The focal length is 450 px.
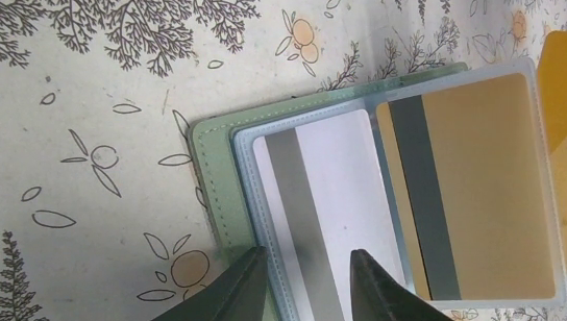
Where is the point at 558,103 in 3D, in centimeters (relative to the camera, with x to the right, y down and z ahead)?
(9.2, -1.9, 14.5)

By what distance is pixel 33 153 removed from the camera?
0.116m

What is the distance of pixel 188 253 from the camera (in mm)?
138

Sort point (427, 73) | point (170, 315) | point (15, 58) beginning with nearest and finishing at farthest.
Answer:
point (170, 315) → point (15, 58) → point (427, 73)

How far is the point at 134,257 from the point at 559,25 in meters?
0.332

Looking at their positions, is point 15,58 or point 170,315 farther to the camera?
point 15,58

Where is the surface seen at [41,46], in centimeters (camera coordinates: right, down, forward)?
(-6.0, -2.8, 11.9)

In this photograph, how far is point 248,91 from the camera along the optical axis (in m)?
0.155

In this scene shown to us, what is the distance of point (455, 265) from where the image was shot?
152mm

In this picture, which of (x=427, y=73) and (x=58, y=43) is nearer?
(x=58, y=43)

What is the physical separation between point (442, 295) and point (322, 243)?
4.8 cm

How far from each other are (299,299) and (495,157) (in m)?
0.081

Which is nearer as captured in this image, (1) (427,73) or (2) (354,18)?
(2) (354,18)

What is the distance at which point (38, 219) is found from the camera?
0.377 feet

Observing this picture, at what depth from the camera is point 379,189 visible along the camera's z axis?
17.4cm

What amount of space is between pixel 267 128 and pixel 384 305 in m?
0.077

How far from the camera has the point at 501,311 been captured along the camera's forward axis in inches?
10.00

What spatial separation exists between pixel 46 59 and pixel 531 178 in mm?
139

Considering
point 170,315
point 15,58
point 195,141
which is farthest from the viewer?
point 195,141

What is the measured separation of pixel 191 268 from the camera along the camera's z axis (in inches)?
5.45

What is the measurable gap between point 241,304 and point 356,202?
0.256 feet

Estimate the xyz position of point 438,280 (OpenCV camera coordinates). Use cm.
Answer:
(5.6, 4.4, 15.6)

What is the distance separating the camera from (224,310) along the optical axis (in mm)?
90
